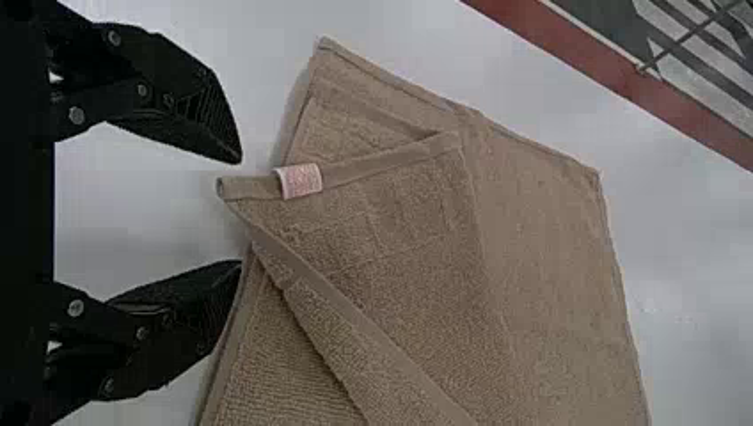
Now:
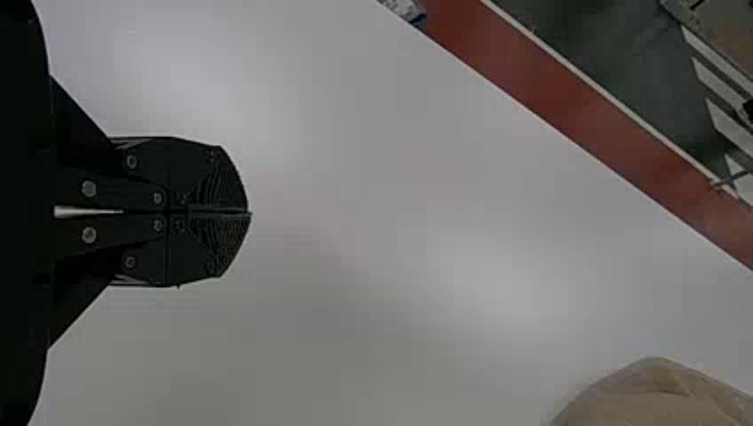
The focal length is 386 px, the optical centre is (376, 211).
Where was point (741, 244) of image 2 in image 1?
[668, 122]
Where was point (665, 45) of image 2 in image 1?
out of view
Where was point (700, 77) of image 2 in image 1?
out of view
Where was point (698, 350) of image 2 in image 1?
[637, 218]
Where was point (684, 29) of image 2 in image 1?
out of view
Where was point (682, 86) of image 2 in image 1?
out of view
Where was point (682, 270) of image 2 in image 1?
[615, 140]
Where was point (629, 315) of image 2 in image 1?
[564, 194]
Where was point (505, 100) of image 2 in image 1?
out of view
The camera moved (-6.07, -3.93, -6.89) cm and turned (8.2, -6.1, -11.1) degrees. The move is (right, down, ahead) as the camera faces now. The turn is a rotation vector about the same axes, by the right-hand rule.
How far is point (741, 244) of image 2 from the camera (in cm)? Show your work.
Match in image 1: (668, 122)
Lens distortion: small
Corrected for the turn = (668, 122) rotated by (-8.2, 6.1, 11.1) degrees = (742, 239)
Shift in y = 239 - 244 = -5 px, too small to triangulate
Depth: about 261.1 cm
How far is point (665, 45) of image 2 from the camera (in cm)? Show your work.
Match in image 1: out of view, so can't triangulate
Depth: about 416.4 cm
